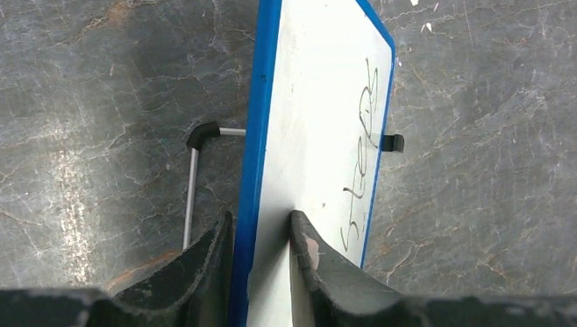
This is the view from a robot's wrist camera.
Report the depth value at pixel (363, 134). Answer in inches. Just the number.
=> 10
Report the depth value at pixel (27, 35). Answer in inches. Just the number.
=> 8
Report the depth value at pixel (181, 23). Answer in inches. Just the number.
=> 10
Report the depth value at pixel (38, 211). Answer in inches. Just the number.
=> 9
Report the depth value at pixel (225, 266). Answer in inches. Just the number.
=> 4
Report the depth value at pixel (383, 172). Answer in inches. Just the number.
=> 13
